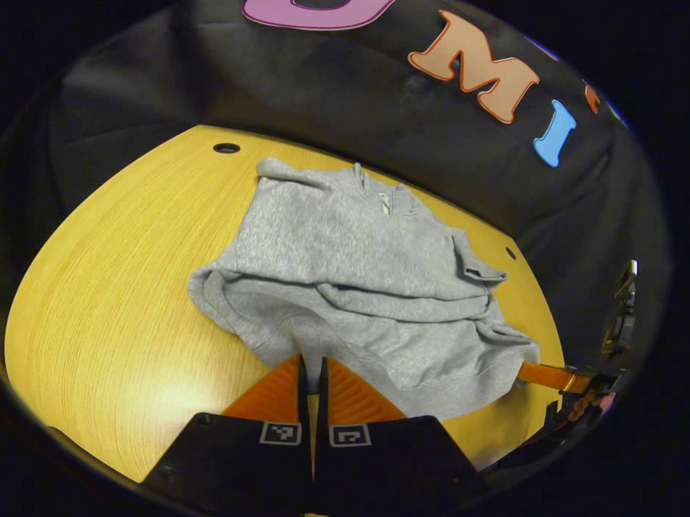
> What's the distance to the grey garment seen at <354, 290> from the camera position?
Close to 231 millimeters.
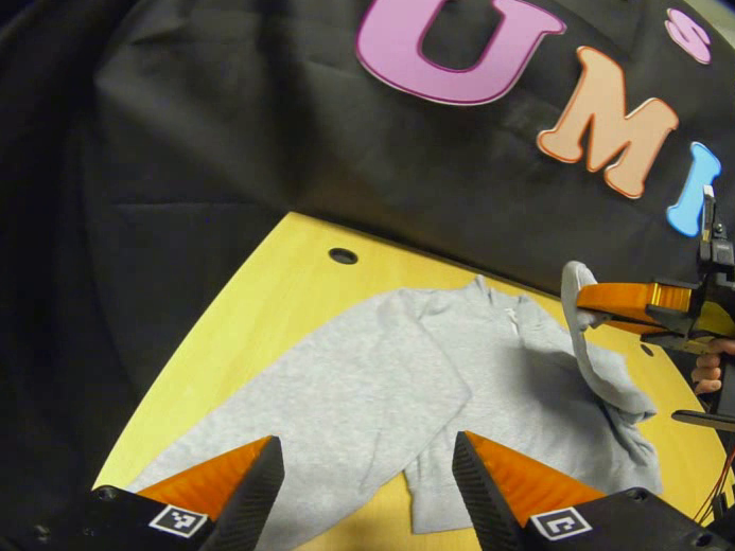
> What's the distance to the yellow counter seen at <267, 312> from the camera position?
Close to 408 millimeters.
